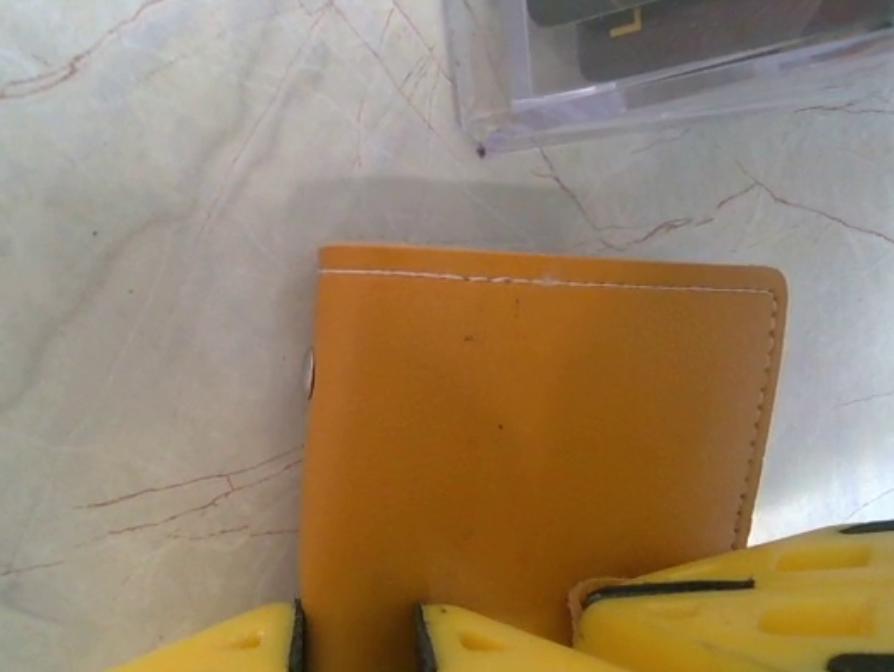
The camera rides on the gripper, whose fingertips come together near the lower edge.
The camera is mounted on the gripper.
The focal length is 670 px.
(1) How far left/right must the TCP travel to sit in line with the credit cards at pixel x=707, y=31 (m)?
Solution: 0.042 to the right
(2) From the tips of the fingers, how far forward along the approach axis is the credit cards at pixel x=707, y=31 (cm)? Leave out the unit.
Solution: 2.4
